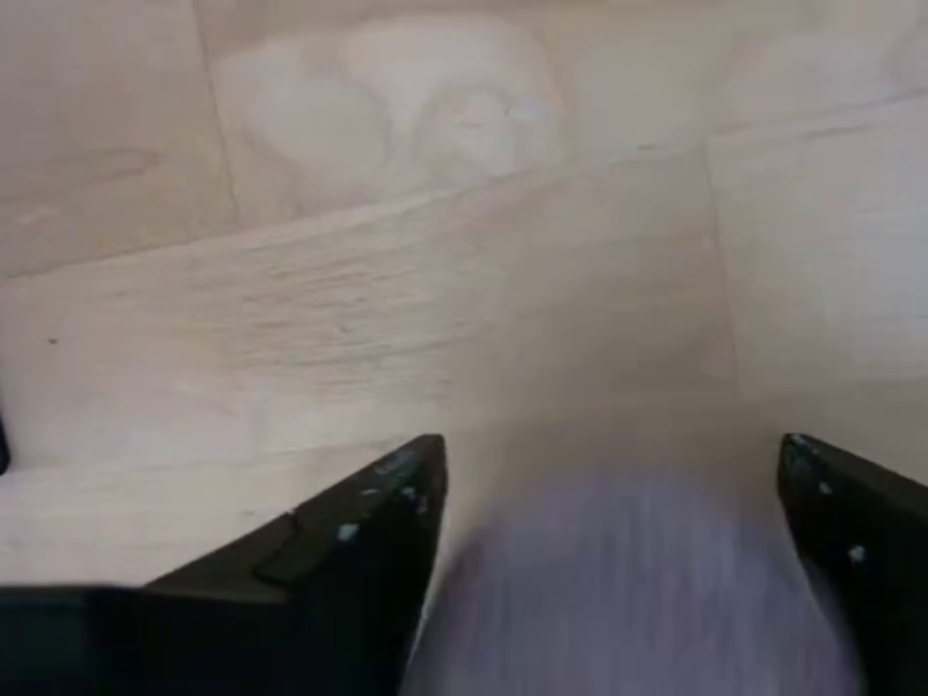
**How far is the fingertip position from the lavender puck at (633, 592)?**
2.7 centimetres

